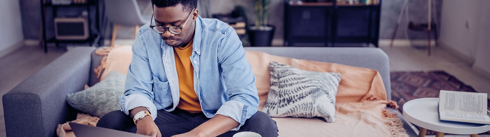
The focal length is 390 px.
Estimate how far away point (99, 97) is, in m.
1.87
